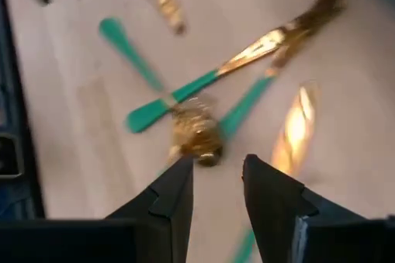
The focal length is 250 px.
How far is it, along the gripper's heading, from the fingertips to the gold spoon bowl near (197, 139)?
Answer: Measured along the approach axis, the fingertips are short of the gold spoon bowl near (197, 139) by 11.5 centimetres.
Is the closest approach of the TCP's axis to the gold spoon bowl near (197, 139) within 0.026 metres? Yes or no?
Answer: No.
